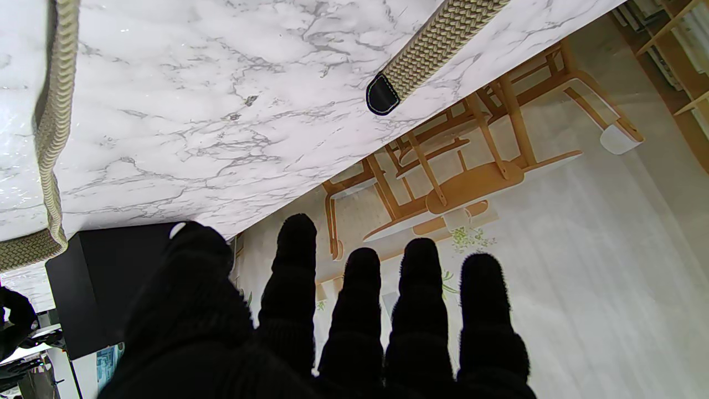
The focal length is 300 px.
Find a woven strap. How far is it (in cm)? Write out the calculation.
Location: (446, 40)
Opposite edges: (418, 32), (447, 61)
Size in the image = √((447 − 418)² + (61 − 32)²) = 41 px
True size ≈ 3.2 cm
Depth = focal length × true size ÷ size in the image = 300 × 3.2 ÷ 41 = 23.4 cm
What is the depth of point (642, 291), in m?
0.456
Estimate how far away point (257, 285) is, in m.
0.826
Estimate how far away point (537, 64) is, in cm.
54.0
